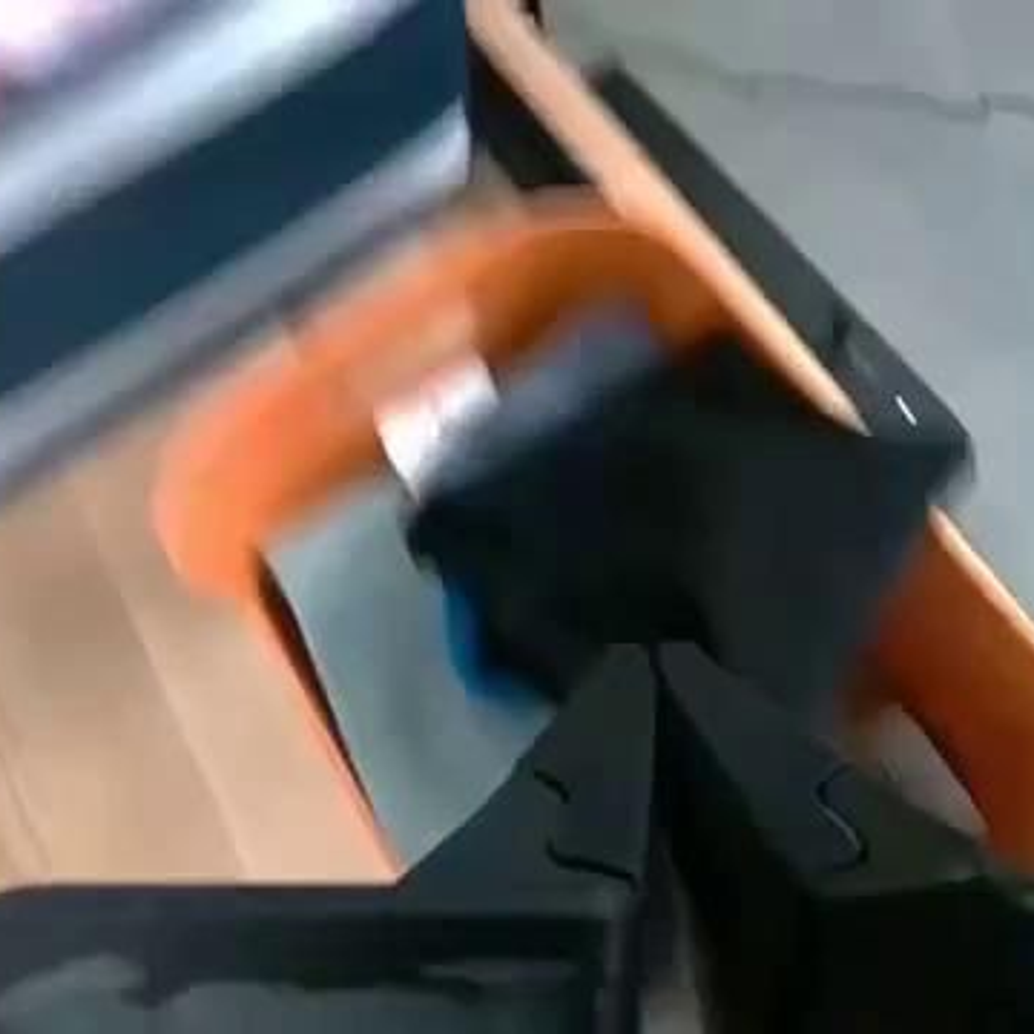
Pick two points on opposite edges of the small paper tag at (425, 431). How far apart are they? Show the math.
Actual span ≈ 3.4 cm
Endpoints: (389, 456), (493, 388)
Span in pixels = √((493 - 389)² + (456 - 388)²) = 124 px
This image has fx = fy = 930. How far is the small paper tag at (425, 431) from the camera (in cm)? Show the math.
Distance from the camera = focal length × actual span / span in pixels = 930 × 3.4 / 124 = 25.5 cm
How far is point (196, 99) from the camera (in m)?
0.226
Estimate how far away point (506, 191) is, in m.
0.332
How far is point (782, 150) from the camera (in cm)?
135.5
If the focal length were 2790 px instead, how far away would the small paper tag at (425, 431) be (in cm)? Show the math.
Distance from the camera = focal length × actual span / span in pixels = 2790 × 3.4 / 124 = 76.5 cm
